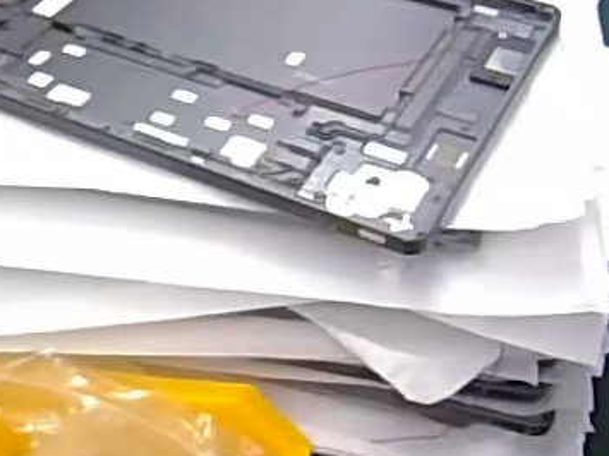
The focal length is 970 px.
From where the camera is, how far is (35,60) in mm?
400

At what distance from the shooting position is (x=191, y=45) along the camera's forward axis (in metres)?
0.413

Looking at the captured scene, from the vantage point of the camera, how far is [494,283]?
34.3cm

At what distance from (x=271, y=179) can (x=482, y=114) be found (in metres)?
0.090

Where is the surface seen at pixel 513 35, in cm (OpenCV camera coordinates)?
(8.7, -8.2, 42.2)

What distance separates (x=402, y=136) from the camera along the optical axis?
14.62 inches

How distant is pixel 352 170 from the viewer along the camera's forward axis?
0.357 m

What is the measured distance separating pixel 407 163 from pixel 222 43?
0.105 m

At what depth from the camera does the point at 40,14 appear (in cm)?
42.3

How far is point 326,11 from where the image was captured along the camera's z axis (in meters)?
0.435

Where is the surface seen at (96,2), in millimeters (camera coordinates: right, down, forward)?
(-95, -103, 435)

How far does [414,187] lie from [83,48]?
158 millimetres

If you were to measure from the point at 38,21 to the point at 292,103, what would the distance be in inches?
4.94

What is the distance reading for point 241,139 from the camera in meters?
0.367

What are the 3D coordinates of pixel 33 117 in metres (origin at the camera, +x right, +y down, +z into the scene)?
(-0.106, -0.043, 0.366)

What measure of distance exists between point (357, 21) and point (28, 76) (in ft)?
0.475

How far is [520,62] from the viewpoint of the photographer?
1.325ft
